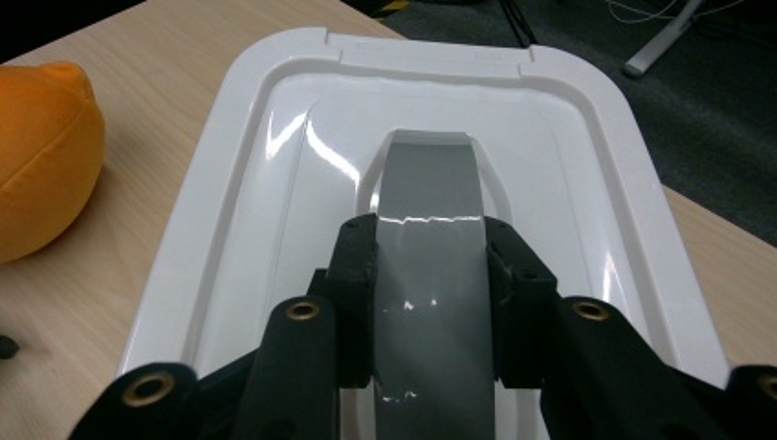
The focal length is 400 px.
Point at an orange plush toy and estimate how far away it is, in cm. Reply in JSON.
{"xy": [52, 123], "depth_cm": 24.5}
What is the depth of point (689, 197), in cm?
115.1
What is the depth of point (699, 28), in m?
1.59
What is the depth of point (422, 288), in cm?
8.9
